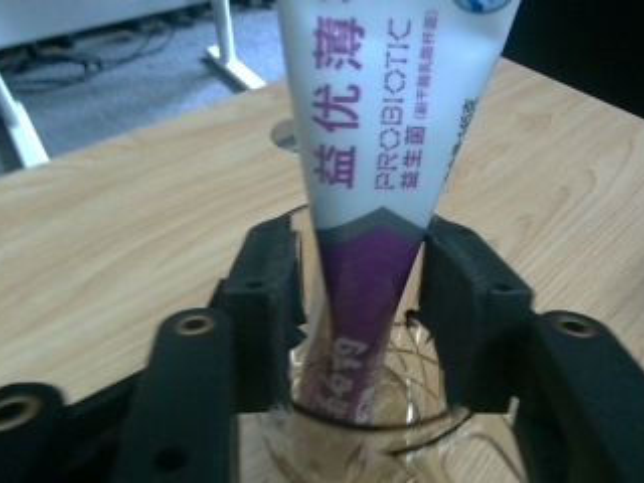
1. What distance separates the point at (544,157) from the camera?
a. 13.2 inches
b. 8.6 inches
a.
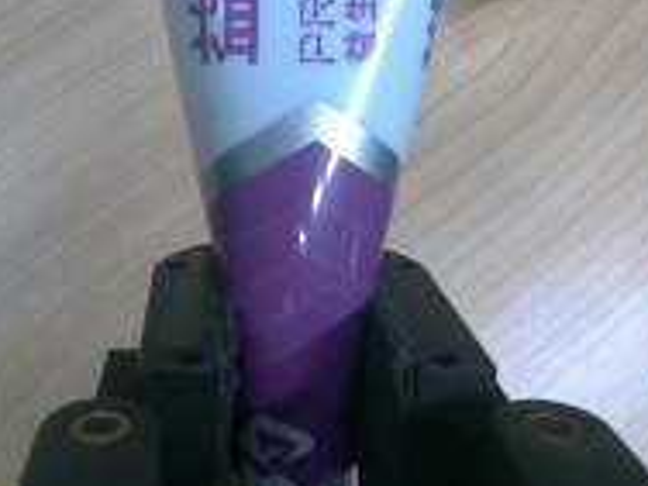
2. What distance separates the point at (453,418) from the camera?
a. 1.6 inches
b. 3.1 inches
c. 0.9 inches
b.
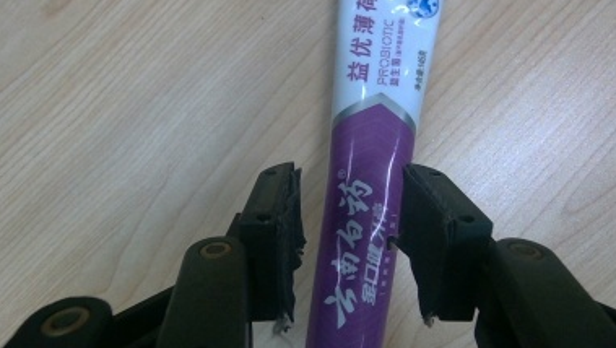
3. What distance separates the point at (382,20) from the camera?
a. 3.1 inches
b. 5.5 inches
b.
